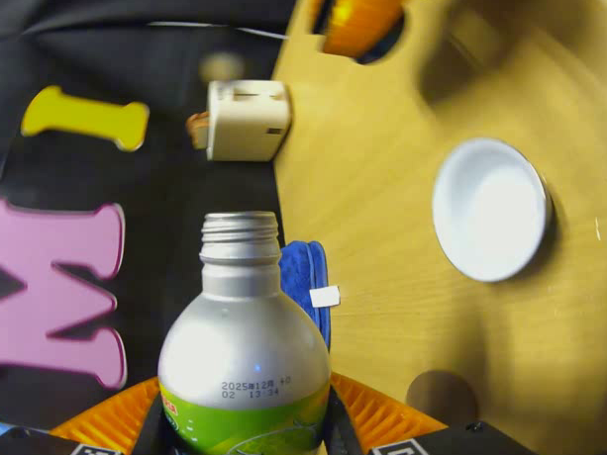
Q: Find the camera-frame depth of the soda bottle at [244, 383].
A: About 7.2 cm
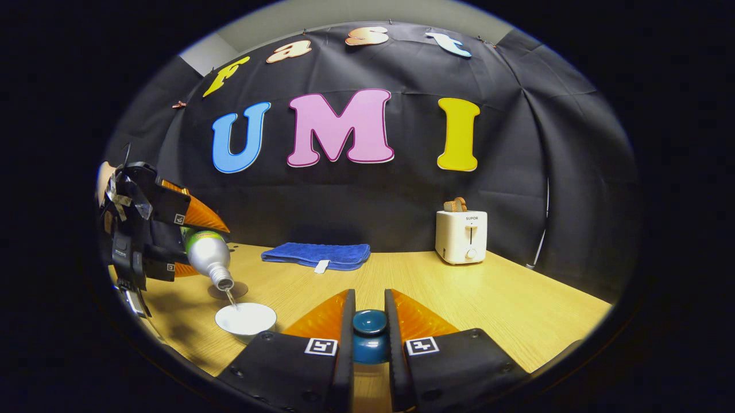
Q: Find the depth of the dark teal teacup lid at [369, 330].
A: About 8.6 cm
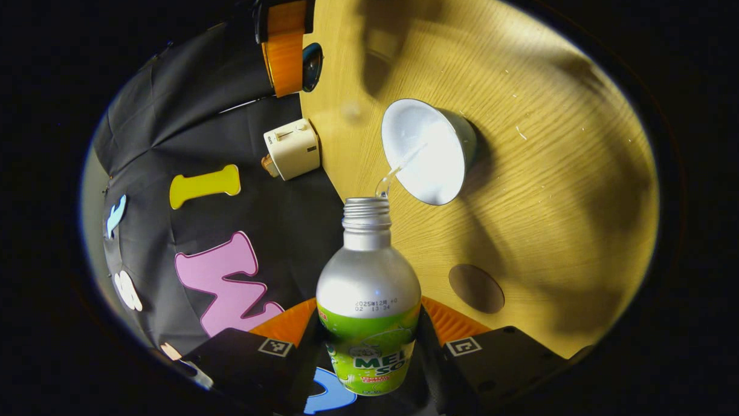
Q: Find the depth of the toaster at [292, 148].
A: About 51.9 cm
